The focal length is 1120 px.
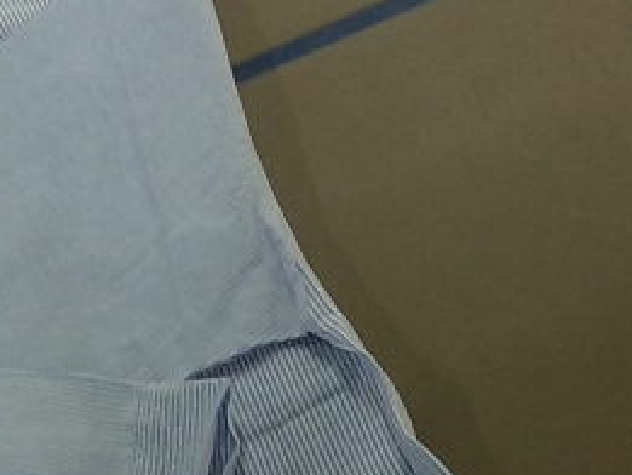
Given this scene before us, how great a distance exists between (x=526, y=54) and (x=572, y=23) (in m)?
0.023

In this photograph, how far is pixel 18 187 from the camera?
19.22 inches

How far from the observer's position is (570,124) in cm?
45.7

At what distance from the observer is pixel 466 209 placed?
17.79 inches

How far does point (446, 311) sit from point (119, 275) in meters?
0.137

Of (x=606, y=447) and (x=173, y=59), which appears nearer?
(x=606, y=447)

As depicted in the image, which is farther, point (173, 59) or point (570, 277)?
point (173, 59)

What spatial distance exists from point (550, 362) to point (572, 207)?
0.064 meters

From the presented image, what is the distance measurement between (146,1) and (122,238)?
116mm

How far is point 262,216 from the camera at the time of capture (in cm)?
46.5

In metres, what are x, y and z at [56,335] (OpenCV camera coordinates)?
(-0.107, 0.041, 0.458)

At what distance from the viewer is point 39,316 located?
18.12 inches

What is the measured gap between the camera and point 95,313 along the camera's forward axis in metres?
0.462

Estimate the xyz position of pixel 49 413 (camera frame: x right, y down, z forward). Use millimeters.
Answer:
(-108, 71, 447)

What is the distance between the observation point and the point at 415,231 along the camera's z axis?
0.453 meters

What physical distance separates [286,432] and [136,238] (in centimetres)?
10.8

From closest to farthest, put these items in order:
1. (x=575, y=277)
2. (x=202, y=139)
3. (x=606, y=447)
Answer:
(x=606, y=447) → (x=575, y=277) → (x=202, y=139)

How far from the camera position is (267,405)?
435mm

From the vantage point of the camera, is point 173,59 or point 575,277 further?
point 173,59

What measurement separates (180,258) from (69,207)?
2.20 inches

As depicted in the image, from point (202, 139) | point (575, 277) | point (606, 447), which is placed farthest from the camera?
point (202, 139)

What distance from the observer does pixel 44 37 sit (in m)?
0.525

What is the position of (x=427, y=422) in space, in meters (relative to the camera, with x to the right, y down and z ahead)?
(0.042, 0.070, 0.422)
